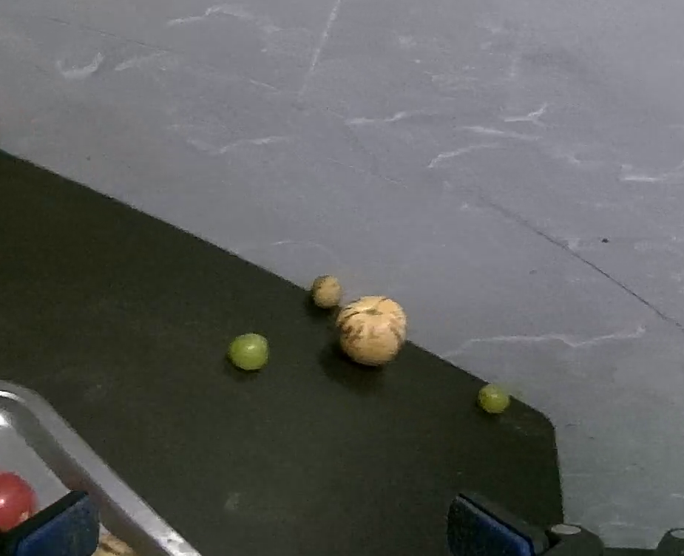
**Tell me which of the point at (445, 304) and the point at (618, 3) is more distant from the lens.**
the point at (445, 304)

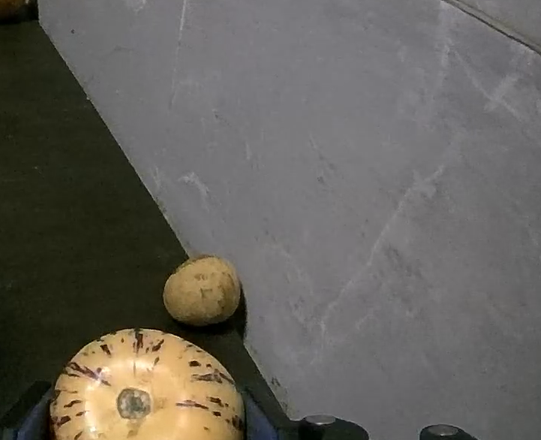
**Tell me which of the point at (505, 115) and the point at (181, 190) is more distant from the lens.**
the point at (181, 190)

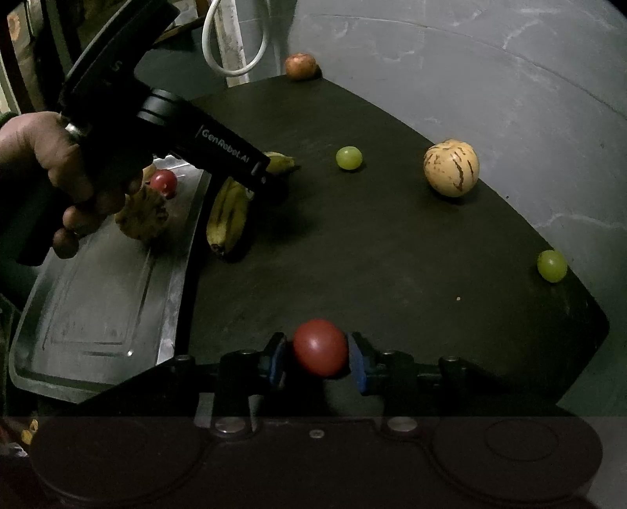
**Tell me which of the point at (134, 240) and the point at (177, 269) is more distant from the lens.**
the point at (134, 240)

